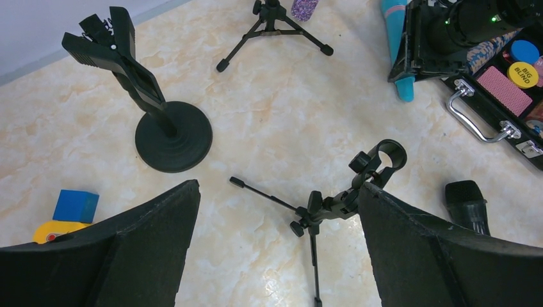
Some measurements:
> The gripper tips — how far from the purple mic?
about 40.2 cm
> How far is the round-base stand at (172, 155) in front of your fingers, counting only the direction they point?
about 16.8 cm
> Would the gripper have to move left or right to meet the round-base stand at (172, 155)?
left
> left shift needed to align gripper with the matt black stand at (174, 134)? Return a boolean.
true
> How far should you strafe to line up with the small tripod at (338, 207)?
5.1 cm to the right
> find the forward offset of the matt black stand at (174, 134) from the fingertips along the gripper's pointing direction
about 19.2 cm
